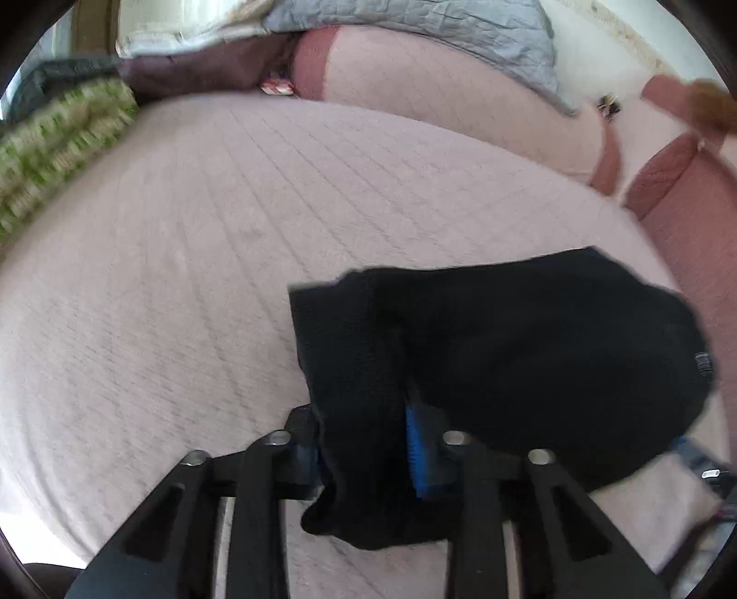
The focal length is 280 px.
### What depth does the camera see the spot at (235, 275) at? Answer in cm. Roughly is fine. Reply in plain English.
The camera is 17cm from the spot at (235, 275).

### Quick one: how much further out is the spot at (324, 360) than the spot at (364, 499)? Answer in cm. Roughly is fine. Reply in plain English.
Depth difference is 3cm.

### What's the distance between the spot at (364, 499) and the spot at (581, 455)? Answer in cm. Roughly is fine. Reply in plain English.
Roughly 13cm in a straight line.

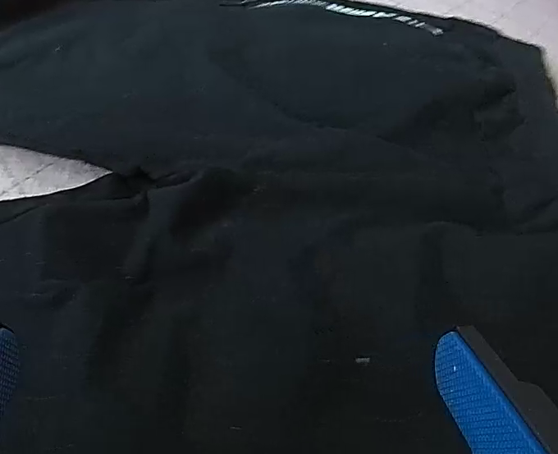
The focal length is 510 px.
### What depth does the camera see the spot at (357, 418) at? Answer in cm. Roughly is fine. Reply in plain English.
The camera is 17cm from the spot at (357, 418).

### Quick one: how much further out is the spot at (176, 216) than the spot at (107, 309)? Answer in cm. Roughly is fine. Reply in plain English.
Depth difference is 3cm.

### What's the distance between the spot at (107, 309) and the spot at (329, 29)? Answer in cm. Roughly is fine. Reply in plain English.
Roughly 24cm in a straight line.

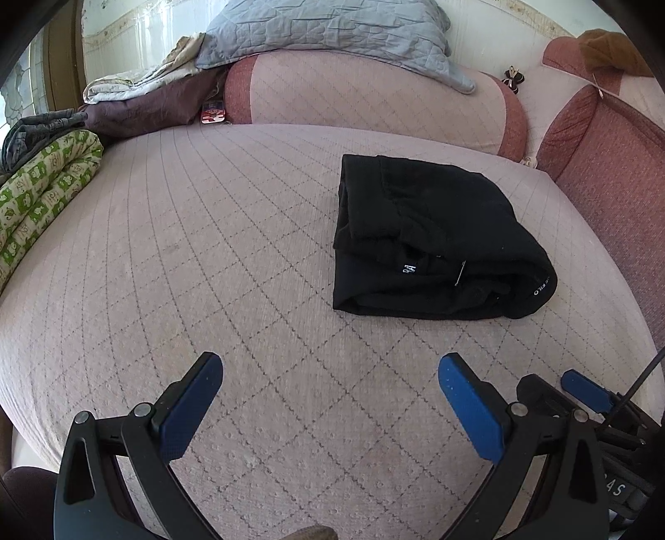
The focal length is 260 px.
### What depth does the camera see the spot at (349, 483) at? Answer in cm. Roughly is fine. Reply in plain English.
The camera is 12cm from the spot at (349, 483).

### What's the distance between the spot at (502, 328) and the spot at (478, 182)? Answer in cm. Roughly is fine. Reply in plain English.
Roughly 16cm in a straight line.

